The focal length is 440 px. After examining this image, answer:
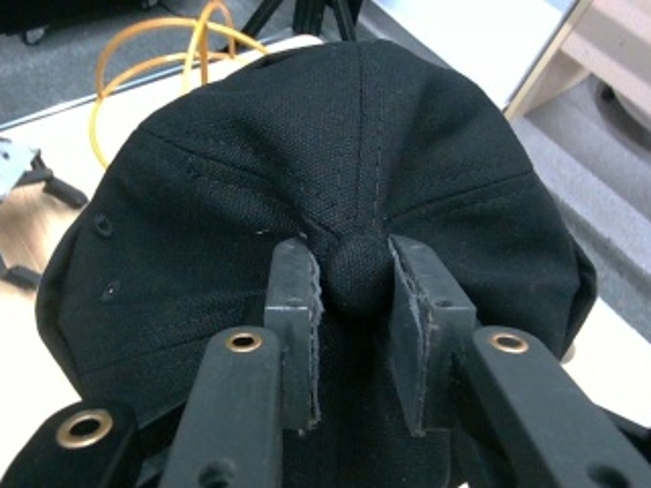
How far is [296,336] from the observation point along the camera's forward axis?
0.251ft

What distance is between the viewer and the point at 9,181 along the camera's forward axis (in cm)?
34.0

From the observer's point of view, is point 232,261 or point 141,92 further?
point 141,92

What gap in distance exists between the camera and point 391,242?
0.105m

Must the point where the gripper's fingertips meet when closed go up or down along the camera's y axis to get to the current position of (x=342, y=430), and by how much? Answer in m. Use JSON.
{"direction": "down", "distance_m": 0.037}

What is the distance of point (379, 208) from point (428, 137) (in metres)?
0.038

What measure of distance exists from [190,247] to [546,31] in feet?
4.985

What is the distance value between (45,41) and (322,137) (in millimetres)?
1760

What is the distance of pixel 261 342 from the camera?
7.0 cm

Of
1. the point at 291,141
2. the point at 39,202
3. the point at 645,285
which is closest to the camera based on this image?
the point at 291,141

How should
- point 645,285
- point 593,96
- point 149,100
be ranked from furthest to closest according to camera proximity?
point 593,96 > point 645,285 > point 149,100

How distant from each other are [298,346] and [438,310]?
0.081 ft

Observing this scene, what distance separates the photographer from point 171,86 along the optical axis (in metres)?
0.582

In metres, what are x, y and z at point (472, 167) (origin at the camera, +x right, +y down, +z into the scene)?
(0.044, -0.023, 0.133)

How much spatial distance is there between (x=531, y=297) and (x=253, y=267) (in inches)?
3.08

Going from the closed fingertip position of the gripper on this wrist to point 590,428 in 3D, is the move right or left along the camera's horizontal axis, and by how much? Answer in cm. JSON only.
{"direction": "right", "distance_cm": 2.7}

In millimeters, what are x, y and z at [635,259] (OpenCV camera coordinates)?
(962, 47, 1398)

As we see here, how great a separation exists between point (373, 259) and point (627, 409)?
0.498 meters

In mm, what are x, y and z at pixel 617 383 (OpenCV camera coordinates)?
(306, 146, 472)

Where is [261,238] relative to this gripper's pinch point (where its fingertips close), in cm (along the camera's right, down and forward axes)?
(-2.1, -0.8, 0.1)

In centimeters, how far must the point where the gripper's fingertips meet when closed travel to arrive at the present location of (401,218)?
2.1

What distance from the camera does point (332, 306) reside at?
9.9cm

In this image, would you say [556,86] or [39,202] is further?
[556,86]

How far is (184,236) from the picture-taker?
12.2 centimetres

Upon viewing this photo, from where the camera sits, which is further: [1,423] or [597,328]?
[597,328]

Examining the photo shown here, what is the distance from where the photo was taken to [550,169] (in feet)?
5.052

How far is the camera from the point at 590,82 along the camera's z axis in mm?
1871
